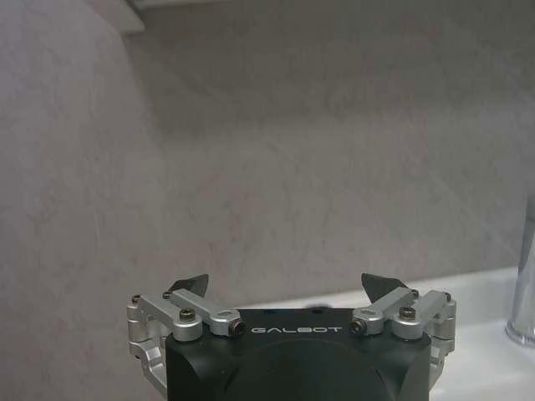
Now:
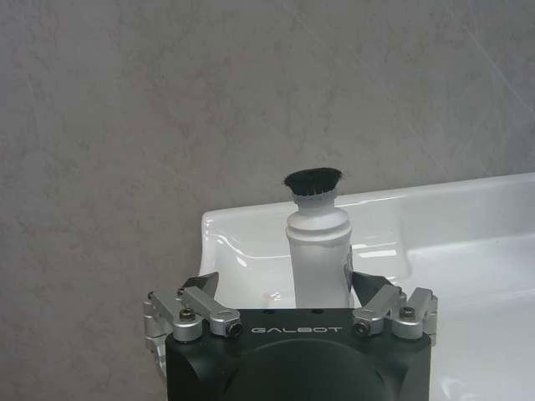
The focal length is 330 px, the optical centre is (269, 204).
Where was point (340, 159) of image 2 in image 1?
[337, 266]
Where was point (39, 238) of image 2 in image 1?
[88, 334]
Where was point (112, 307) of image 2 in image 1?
[143, 391]
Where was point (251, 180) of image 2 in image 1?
[264, 282]
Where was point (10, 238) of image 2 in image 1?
[63, 334]
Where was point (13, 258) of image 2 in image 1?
[64, 351]
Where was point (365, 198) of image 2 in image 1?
[357, 296]
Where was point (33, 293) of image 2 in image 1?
[77, 381]
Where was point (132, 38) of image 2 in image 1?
[175, 181]
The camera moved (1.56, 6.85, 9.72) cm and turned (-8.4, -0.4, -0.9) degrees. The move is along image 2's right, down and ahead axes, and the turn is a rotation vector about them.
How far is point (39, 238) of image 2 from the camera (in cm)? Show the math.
Match in image 1: (88, 334)
Lens distortion: small
With the camera's turn undone = (88, 334) rotated by (8.4, 0.4, 0.9) degrees = (97, 278)
Shift in x = 97 - 39 = 58 px
Pixels from centre = 97 - 269 = -172 px
Depth = (focal length * move right - pixels from centre * move ahead) / shift = (330 * 1.56 - (-172) * 9.72) / 58 = (514.8 - (-1671.84)) / 58 = 2186.64 / 58 = 37.7 cm
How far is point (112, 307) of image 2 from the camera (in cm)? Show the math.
Match in image 1: (143, 391)
Lens distortion: small
With the camera's turn undone = (143, 391) rotated by (8.4, 0.4, 0.9) degrees = (152, 329)
Shift in x = 152 - 112 = 40 px
Pixels from centre = 152 - 269 = -117 px
Depth = (focal length * move right - pixels from centre * move ahead) / shift = (330 * 1.56 - (-117) * 9.72) / 40 = (514.8 - (-1137.24)) / 40 = 1652.04 / 40 = 41.3 cm
